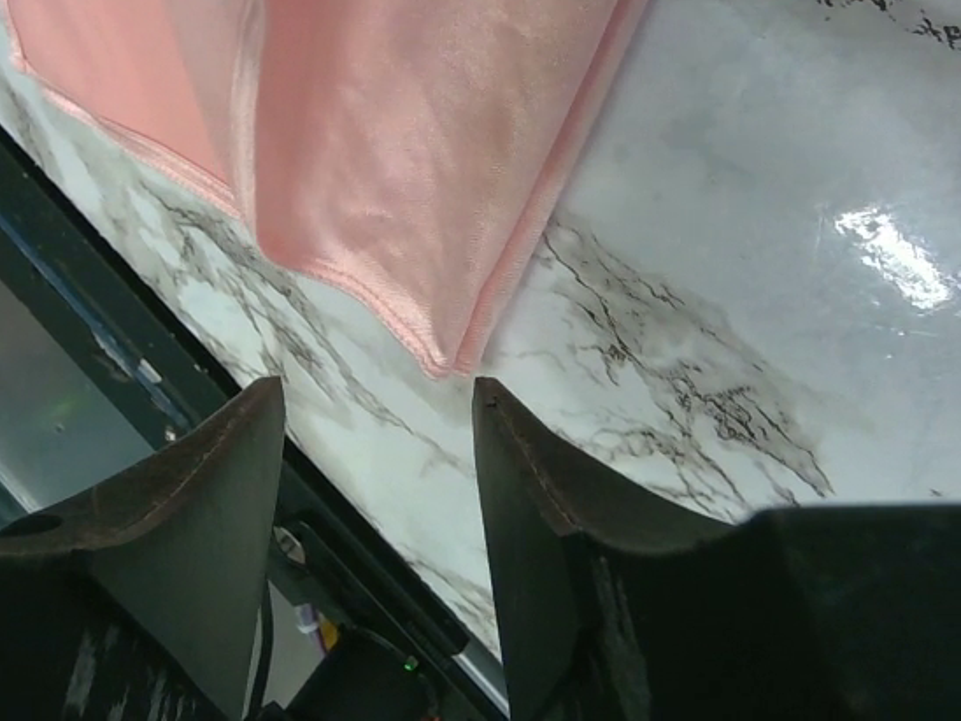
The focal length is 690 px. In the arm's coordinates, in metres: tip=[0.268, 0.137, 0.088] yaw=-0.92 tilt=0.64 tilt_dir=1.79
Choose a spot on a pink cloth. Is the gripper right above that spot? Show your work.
Pink cloth: pixel (370, 64)
Where the gripper would land: (524, 248)
Offset right in the image ~ -0.052 m
Offset up in the image ~ 0.045 m
Image right, in the arm's axes = (cos(yaw), sin(yaw)) = (cos(-0.92), sin(-0.92)) = (0.606, -0.796)
Image up, in the arm's axes = (-sin(yaw), cos(yaw)) = (0.796, 0.606)
Move = offset right * image right + offset up * image up = -0.052 * (0.606, -0.796) + 0.045 * (0.796, 0.606) = (0.004, 0.069) m
New position = tip + move = (0.268, 0.137) + (0.004, 0.069) = (0.272, 0.206) m
Length of the move = sqrt(0.004**2 + 0.069**2) = 0.069 m
Lined up (within 0.02 m)? 0.069 >= 0.02, so no
